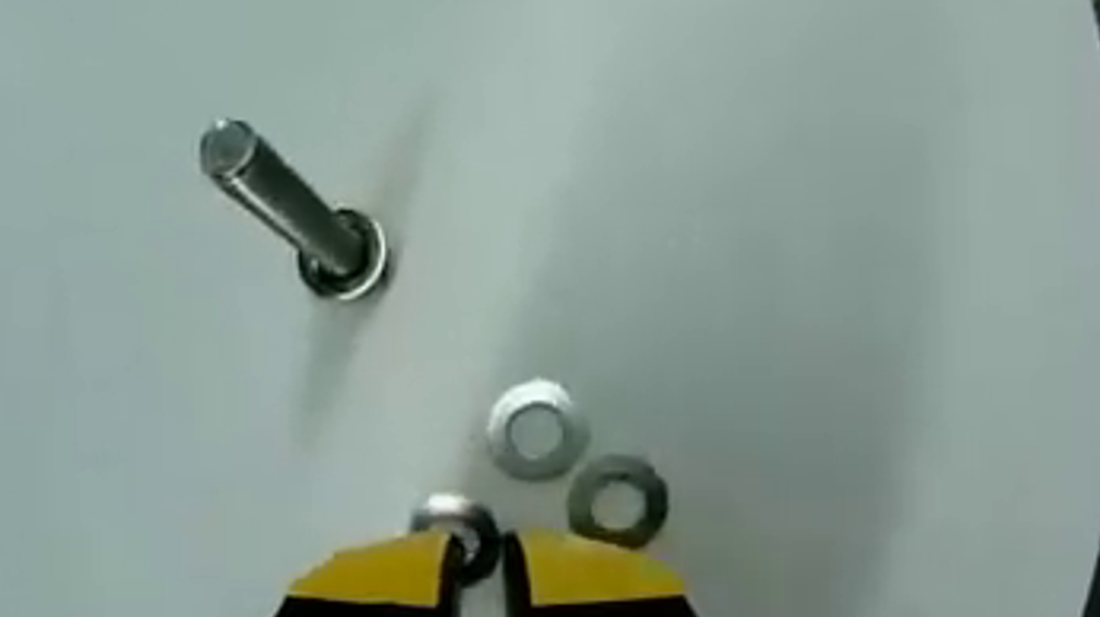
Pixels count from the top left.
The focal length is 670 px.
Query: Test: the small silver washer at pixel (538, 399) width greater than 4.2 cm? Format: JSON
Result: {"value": false}
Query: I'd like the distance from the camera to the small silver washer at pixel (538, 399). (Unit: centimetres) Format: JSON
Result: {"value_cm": 13.3}
